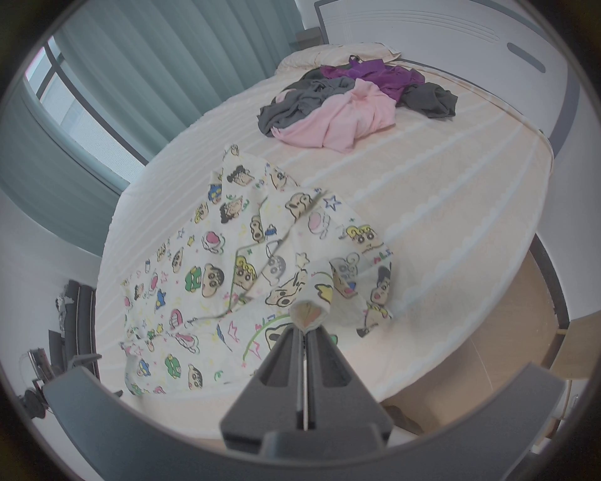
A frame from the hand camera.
the spot at pixel (x=407, y=333) further from lens than the spot at pixel (x=268, y=245)
Answer: No.
I want to know how far the spot at pixel (x=442, y=232) is from the camera.
Answer: 17.4 centimetres.
How far off is the spot at pixel (x=268, y=245) from the spot at pixel (x=172, y=137)?
Answer: 164.3 centimetres.
For the spot at pixel (x=394, y=295) and the spot at pixel (x=197, y=115), which is farther from the camera?
Answer: The spot at pixel (x=197, y=115).
Which is the more faraway one, the spot at pixel (x=172, y=137) or the spot at pixel (x=412, y=297)?
Answer: The spot at pixel (x=172, y=137).
